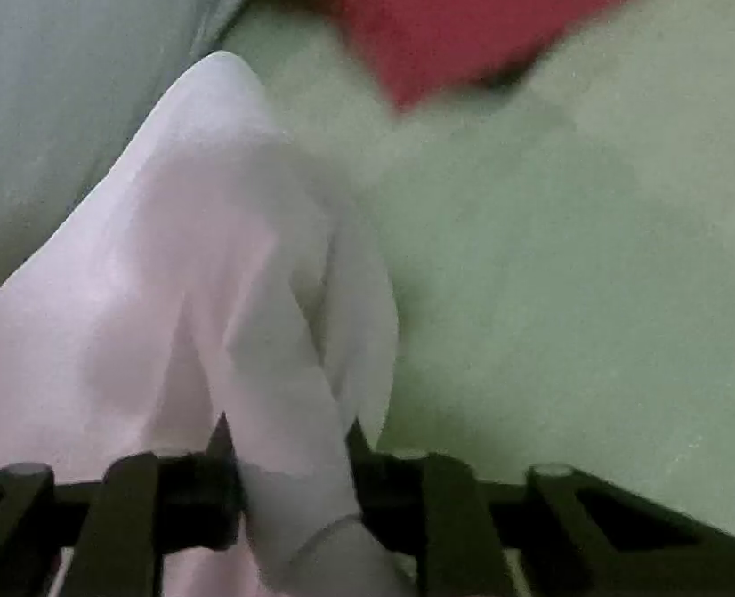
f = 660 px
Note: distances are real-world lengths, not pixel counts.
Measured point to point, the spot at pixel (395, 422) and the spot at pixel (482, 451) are 4.3cm apart.
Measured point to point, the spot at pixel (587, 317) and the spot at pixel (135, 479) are 22.0cm apart.
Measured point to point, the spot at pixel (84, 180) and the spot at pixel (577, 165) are 36.1cm apart.
